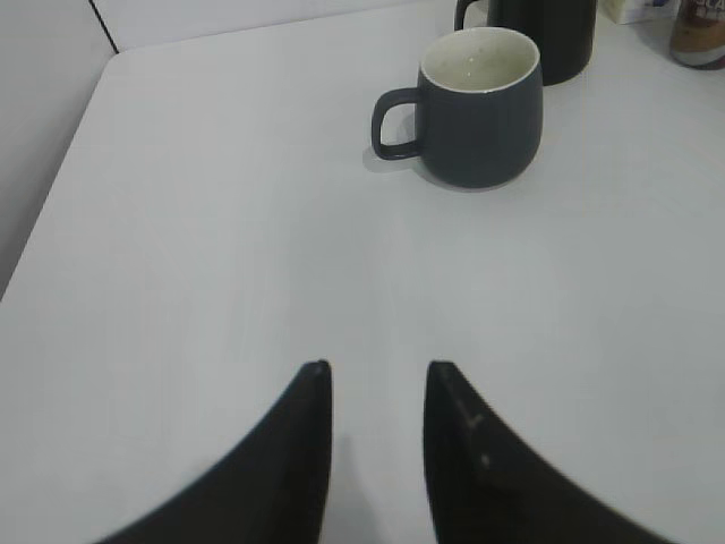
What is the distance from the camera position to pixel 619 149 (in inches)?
16.19

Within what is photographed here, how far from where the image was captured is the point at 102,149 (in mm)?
497

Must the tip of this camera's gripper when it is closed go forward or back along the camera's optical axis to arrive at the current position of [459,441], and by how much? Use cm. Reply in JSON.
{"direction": "back", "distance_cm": 3.5}

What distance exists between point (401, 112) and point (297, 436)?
419 mm

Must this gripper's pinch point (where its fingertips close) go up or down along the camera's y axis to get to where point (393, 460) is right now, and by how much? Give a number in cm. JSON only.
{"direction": "down", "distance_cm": 6.9}

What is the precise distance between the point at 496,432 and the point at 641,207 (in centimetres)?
33.3

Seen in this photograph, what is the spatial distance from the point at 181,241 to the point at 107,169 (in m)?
0.13

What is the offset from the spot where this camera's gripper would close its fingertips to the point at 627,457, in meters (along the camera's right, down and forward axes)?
(0.124, 0.062, 0.149)

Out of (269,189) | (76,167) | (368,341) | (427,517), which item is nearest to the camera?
(427,517)

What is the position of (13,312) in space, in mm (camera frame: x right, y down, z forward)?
(-238, 40, 384)

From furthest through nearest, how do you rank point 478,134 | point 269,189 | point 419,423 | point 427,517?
point 269,189 → point 478,134 → point 419,423 → point 427,517

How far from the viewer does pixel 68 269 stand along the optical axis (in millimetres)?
404

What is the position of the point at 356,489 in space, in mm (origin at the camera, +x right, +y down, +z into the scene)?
(-3, 116, 276)

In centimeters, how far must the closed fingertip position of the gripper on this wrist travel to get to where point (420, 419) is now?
18.5

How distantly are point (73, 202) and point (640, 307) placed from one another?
421 mm

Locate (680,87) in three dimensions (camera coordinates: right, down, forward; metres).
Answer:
(0.254, -0.132, 0.449)

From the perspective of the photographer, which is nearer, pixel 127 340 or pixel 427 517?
pixel 427 517

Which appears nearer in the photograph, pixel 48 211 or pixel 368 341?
pixel 368 341

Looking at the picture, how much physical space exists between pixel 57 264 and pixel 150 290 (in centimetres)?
8.5

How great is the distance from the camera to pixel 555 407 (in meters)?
0.29

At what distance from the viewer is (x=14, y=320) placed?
14.91 inches

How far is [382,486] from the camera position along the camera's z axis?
0.28m

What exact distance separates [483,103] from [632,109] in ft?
0.53

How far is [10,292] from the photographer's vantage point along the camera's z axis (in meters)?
0.40

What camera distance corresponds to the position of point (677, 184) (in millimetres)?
381

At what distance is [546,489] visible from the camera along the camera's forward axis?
2.85 inches

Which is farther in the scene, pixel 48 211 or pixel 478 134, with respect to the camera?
pixel 48 211
